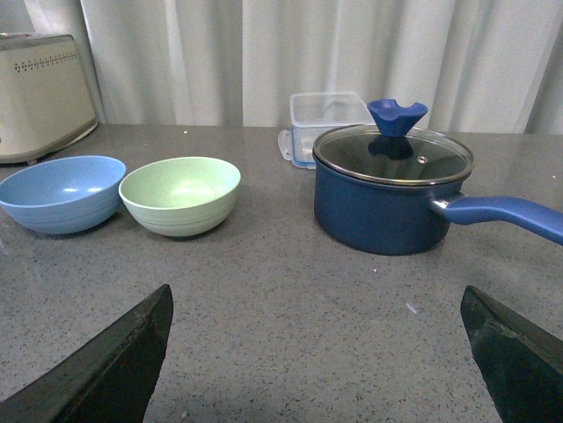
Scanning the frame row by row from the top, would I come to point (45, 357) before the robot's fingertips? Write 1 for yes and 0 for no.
0
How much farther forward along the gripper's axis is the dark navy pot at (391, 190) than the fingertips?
21.1 cm
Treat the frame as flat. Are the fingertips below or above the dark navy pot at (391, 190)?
below
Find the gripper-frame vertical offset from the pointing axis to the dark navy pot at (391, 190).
7.0 cm down
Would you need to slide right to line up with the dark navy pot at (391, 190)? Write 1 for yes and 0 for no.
1
